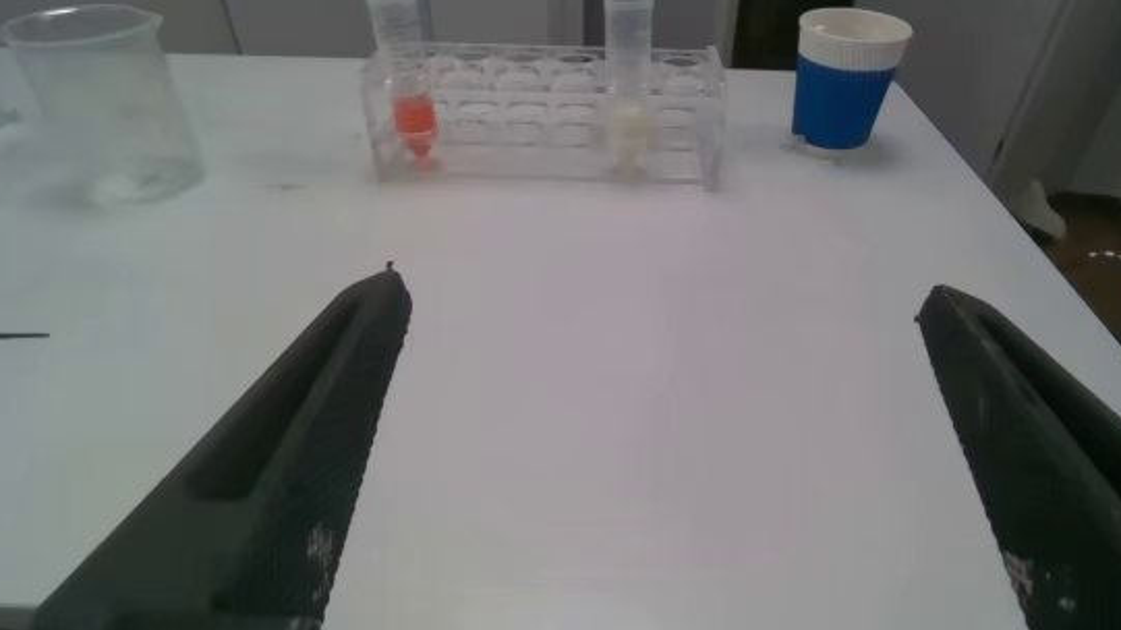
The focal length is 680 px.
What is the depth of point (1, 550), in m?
0.245
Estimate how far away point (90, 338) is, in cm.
33.5
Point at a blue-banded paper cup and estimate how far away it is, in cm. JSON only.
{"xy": [854, 40], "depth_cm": 44.5}
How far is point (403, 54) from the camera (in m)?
0.440
